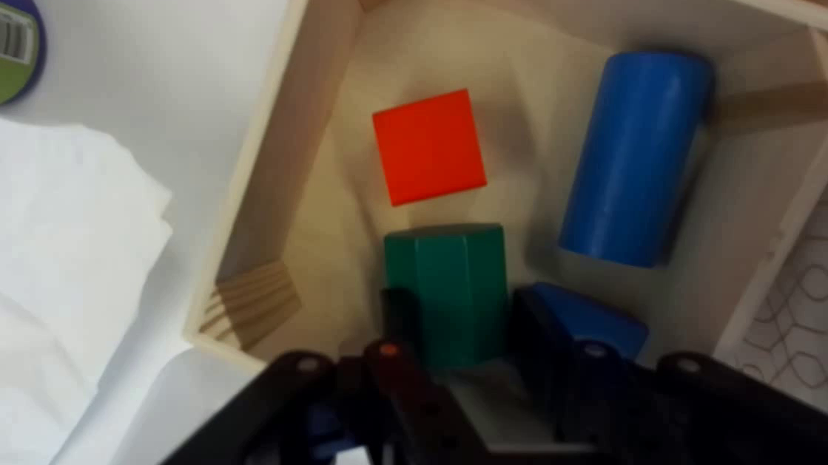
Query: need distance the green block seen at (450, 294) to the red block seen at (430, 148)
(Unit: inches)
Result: 1.8 in
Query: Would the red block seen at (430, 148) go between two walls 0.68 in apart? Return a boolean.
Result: False
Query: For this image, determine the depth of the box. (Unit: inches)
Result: 7.3 in
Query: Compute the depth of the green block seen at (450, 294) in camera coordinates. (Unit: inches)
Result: 6.4 in
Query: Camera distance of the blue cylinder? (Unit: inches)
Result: 6.9 in
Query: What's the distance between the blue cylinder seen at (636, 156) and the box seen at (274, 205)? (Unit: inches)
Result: 4.7 in
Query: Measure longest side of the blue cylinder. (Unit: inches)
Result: 2.6 in
